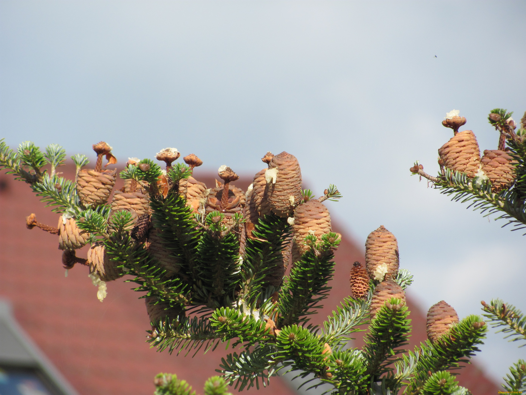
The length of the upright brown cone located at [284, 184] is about 87 mm.
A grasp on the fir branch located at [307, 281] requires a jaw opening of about 58 mm.
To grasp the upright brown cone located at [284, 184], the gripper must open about 45 mm.
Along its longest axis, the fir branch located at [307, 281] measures 143 mm.
